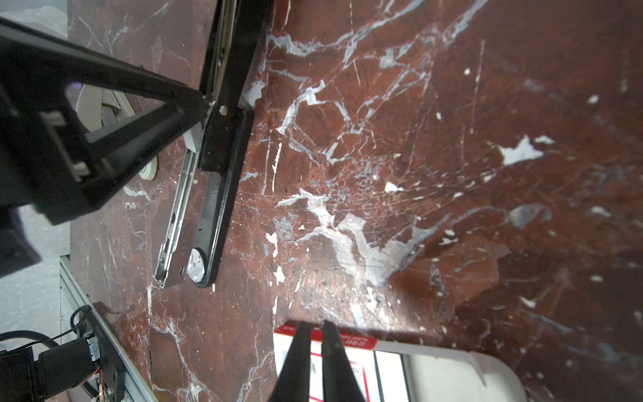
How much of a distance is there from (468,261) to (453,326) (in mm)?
29

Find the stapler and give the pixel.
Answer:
(223, 174)

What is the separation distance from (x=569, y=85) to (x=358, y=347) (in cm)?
13.4

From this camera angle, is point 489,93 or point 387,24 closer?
point 489,93

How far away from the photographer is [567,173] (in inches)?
3.20

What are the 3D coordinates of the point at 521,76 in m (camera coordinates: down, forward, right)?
(-0.045, 0.087, 0.080)

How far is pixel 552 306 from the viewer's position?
85 millimetres

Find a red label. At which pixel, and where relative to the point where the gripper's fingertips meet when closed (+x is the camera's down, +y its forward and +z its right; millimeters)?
[359,343], offset (20, 26, 25)

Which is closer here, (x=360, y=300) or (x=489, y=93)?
(x=489, y=93)

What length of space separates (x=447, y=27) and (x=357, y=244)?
0.340 feet

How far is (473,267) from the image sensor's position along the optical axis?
98 mm

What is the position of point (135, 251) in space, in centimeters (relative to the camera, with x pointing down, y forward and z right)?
(6.0, 29.8, -23.4)

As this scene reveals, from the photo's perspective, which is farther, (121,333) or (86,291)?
(86,291)

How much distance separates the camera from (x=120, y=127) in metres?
0.132

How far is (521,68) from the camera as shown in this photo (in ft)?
0.285

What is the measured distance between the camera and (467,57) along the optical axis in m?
0.096

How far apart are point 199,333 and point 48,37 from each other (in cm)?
22.3

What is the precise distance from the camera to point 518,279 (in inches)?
3.53

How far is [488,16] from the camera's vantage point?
0.092 m
